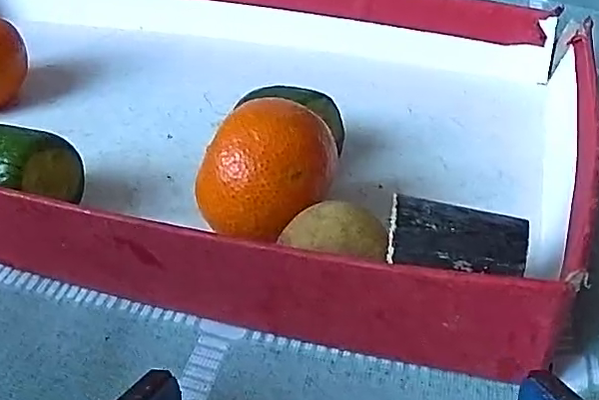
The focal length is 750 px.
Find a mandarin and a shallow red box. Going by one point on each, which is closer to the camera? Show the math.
Mandarin: pixel (267, 168), depth ≈ 20.2 cm
Shallow red box: pixel (466, 100), depth ≈ 31.4 cm
Comparison: 20.2 < 31.4
Answer: mandarin
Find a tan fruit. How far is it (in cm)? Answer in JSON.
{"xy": [327, 227], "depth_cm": 19.3}
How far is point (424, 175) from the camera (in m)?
0.265
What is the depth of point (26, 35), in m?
0.352
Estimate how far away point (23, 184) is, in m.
0.204
